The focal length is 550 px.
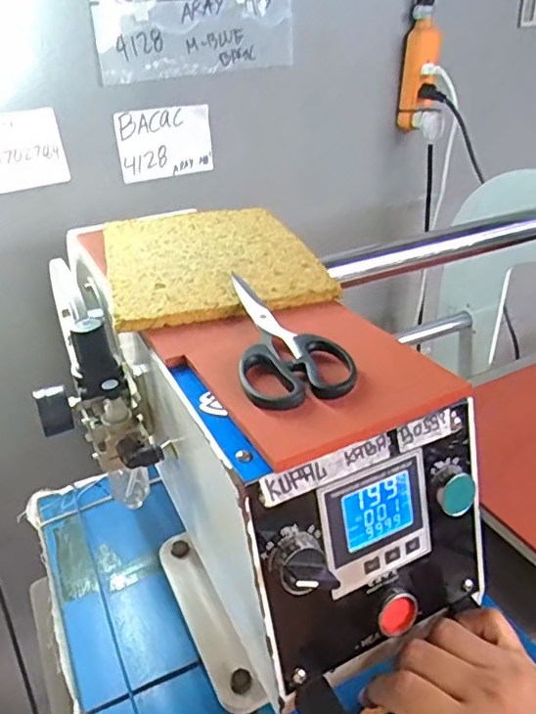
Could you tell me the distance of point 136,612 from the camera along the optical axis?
0.584m

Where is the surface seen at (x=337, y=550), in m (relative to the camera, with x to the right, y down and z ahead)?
(0.039, 0.109, 0.311)

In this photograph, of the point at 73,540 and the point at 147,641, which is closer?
the point at 147,641

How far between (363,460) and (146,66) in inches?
28.54

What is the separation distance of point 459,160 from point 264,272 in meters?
0.707

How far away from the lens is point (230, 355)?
0.369 meters

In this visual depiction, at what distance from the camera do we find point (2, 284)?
883 millimetres

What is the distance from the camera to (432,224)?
113.1cm

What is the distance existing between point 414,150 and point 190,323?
813 mm

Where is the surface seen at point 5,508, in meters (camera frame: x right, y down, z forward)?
(-0.457, 0.263, 0.961)

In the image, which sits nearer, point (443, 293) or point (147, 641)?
point (147, 641)

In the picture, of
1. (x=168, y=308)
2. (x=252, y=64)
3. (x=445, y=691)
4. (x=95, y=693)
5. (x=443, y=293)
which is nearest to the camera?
(x=445, y=691)

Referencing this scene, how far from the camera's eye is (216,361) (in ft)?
1.208

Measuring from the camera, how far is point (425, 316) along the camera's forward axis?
1.240 metres

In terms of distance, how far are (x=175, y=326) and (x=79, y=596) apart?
14.70 inches

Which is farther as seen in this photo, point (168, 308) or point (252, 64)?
point (252, 64)

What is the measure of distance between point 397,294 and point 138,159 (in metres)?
0.668

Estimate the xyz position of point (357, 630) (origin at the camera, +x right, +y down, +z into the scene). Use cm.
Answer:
(5.4, 16.4, 33.2)

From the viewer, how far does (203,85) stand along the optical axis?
0.874m

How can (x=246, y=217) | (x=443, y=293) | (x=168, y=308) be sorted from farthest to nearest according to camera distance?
(x=443, y=293)
(x=246, y=217)
(x=168, y=308)

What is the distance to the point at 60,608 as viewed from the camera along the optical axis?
59.7 cm

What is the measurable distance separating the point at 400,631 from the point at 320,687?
2.24 inches

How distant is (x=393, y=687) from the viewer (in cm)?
30.9
